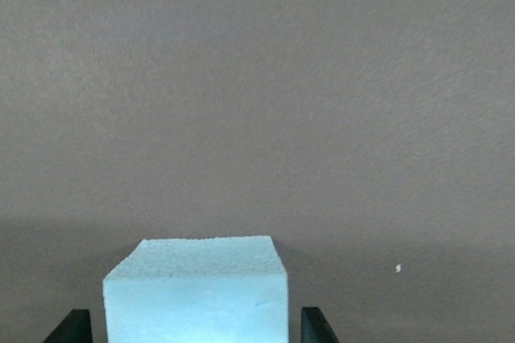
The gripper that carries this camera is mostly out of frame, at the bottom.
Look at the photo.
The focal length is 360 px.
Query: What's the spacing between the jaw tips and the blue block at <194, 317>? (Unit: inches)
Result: 2.2 inches
